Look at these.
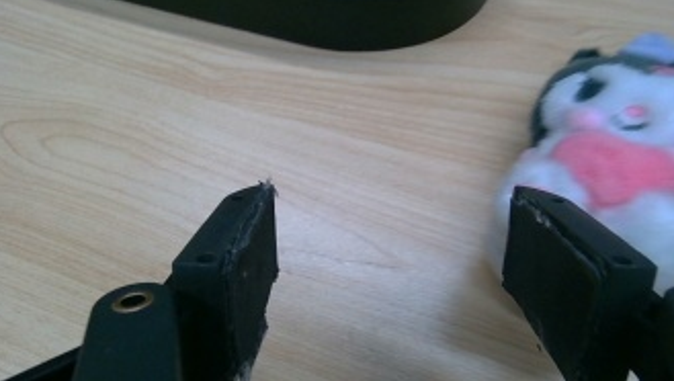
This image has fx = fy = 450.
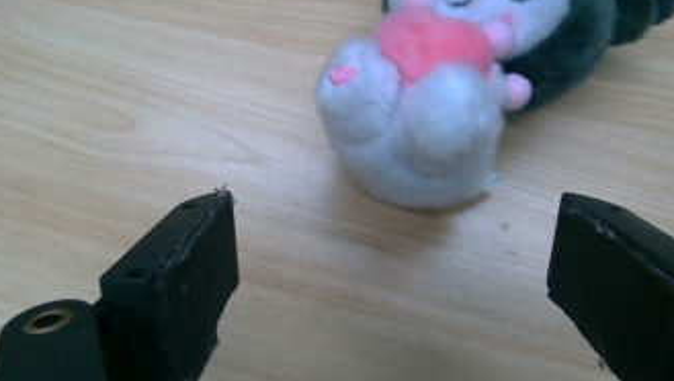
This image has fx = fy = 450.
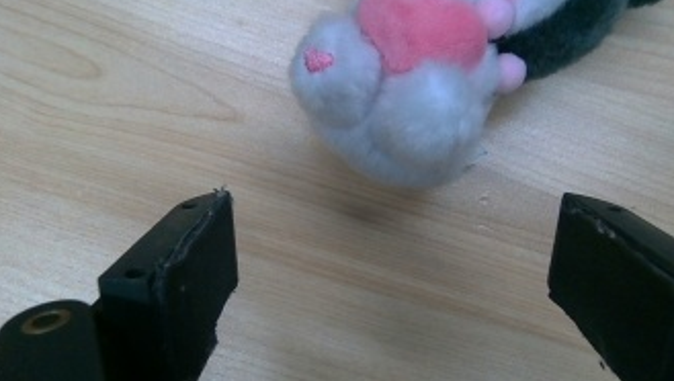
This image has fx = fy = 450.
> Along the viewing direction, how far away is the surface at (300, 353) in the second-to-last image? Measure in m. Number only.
0.13
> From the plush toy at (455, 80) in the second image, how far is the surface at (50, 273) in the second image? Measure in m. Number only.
0.13
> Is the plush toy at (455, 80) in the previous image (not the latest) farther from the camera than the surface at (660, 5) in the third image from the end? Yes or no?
no
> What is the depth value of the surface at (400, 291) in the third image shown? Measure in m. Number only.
0.14
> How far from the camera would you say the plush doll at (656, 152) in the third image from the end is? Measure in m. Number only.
0.11
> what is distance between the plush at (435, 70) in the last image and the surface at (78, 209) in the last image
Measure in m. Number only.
0.12
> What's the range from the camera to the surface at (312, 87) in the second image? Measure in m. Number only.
0.17
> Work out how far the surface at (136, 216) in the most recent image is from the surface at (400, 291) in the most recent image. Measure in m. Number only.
0.09
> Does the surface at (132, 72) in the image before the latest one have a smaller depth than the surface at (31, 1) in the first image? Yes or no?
yes
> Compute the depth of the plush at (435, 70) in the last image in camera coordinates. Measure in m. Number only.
0.10
